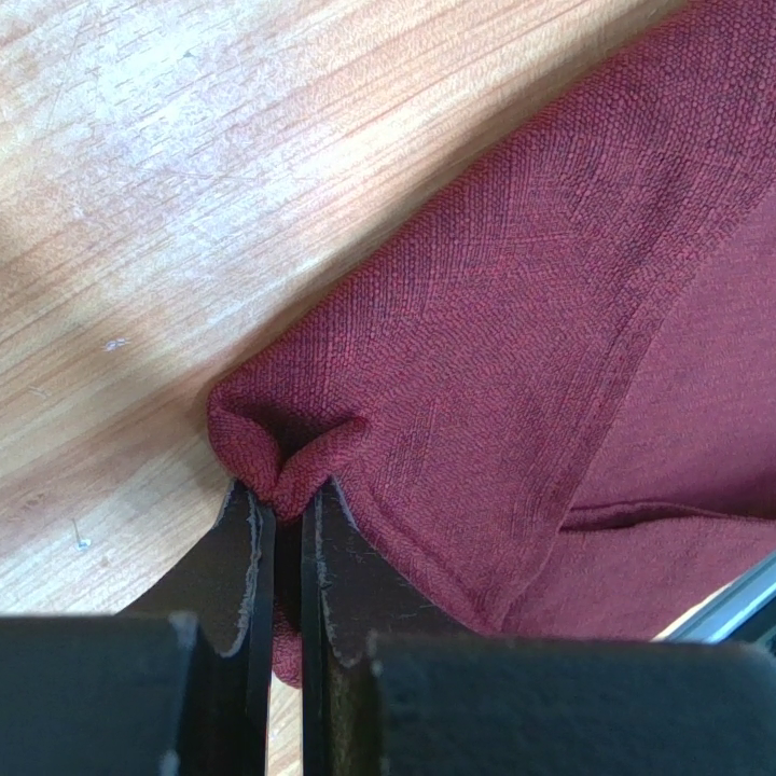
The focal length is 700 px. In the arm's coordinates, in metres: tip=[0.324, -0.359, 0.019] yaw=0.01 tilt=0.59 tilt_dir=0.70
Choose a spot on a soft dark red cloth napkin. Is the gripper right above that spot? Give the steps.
Soft dark red cloth napkin: at (559, 386)
Spot straight below the gripper: (276, 466)
Gap right in the image ~ 0.082 m
Gap up in the image ~ 0.002 m
Image right, in the arm's axes = (cos(yaw), sin(yaw)) = (cos(0.01), sin(0.01)) = (1.000, 0.010)
Image up, in the arm's axes = (-sin(yaw), cos(yaw)) = (-0.010, 1.000)
Move = gap right * image right + gap up * image up = 0.082 * (1.000, 0.010) + 0.002 * (-0.010, 1.000) = (0.082, 0.003) m
New position = tip + move = (0.324, -0.359) + (0.082, 0.003) = (0.406, -0.356) m
Distance to move = sqrt(0.082**2 + 0.003**2) = 0.082 m
Lined up (within 0.02 m)? 0.082 >= 0.02, so no
